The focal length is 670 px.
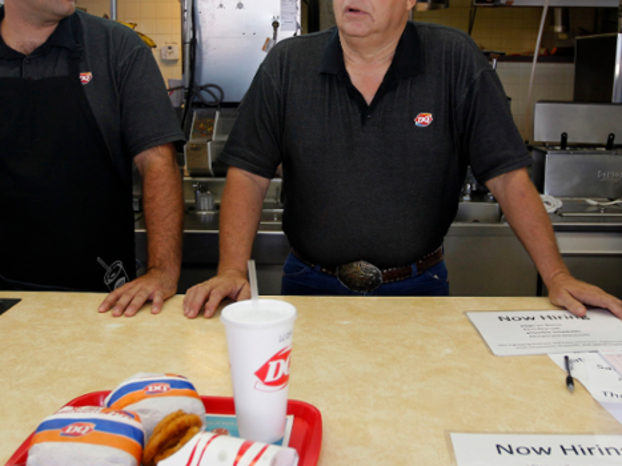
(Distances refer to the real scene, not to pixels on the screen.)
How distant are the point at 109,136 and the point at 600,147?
2671mm

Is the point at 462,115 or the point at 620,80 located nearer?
the point at 462,115

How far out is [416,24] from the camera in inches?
75.4

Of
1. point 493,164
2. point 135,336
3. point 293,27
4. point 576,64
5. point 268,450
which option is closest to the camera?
point 268,450

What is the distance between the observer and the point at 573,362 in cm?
119

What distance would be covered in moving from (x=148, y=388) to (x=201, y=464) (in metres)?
0.15

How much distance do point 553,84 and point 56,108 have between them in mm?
6130

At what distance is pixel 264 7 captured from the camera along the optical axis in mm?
3291

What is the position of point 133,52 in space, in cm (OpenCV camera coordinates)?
(-51, -52, 188)

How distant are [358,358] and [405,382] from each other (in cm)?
12

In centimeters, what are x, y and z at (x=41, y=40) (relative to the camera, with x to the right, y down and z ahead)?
(-77, -55, 187)

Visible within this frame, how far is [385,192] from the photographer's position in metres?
1.83

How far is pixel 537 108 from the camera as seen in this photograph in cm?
351

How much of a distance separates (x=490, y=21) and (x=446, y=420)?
8.47 metres

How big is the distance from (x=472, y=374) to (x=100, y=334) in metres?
0.70

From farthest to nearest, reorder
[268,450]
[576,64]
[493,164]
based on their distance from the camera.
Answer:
[576,64], [493,164], [268,450]

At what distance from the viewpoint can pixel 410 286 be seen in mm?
1882

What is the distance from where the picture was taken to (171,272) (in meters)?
1.66

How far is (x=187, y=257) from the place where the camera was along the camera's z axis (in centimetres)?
288

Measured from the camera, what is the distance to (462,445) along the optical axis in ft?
3.02

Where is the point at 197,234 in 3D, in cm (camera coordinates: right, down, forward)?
(-48, 1, 283)

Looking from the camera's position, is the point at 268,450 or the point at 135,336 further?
the point at 135,336

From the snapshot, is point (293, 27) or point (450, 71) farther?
point (293, 27)
